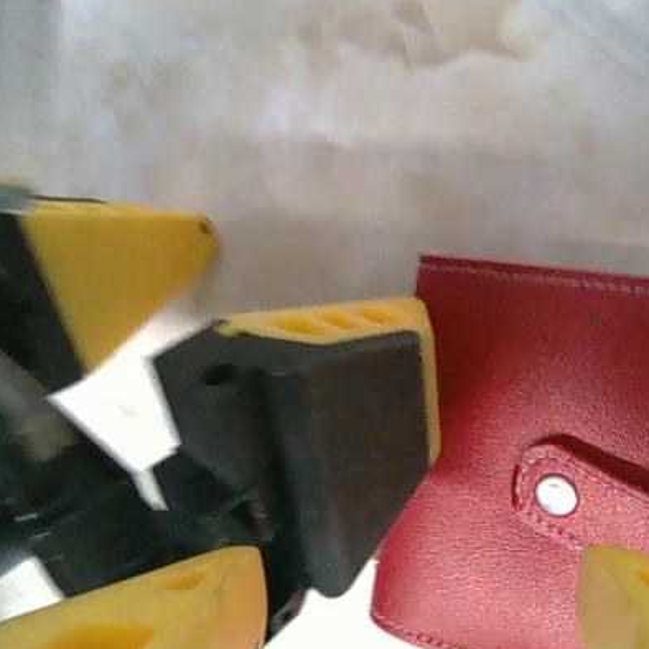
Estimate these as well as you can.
The gripper should point straight at the small red leather-like folding wallet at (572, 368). How far must it move in each in-plane direction in m? Roughly is fine. Just the number. Positive means right and down.
(+0.04, +0.00)
